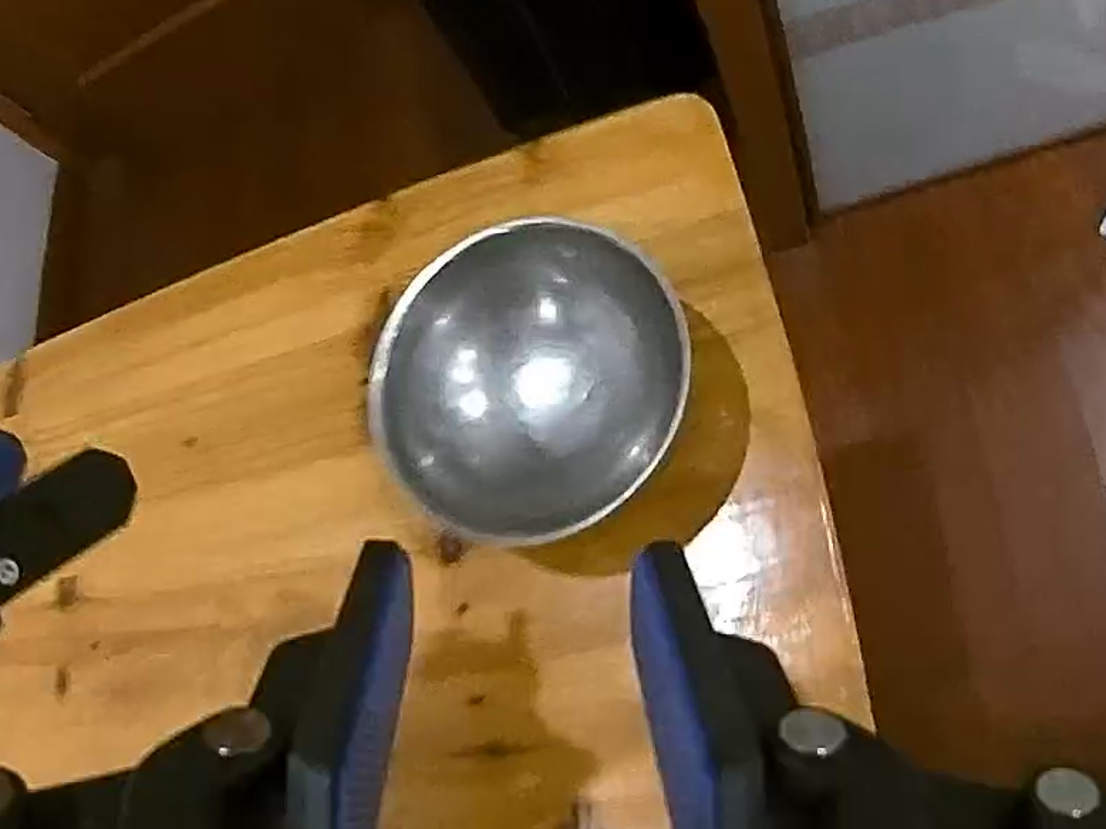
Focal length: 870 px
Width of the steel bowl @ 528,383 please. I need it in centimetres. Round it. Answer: About 11 cm across.
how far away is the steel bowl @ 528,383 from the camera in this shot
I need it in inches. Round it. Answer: About 12 in from the camera.
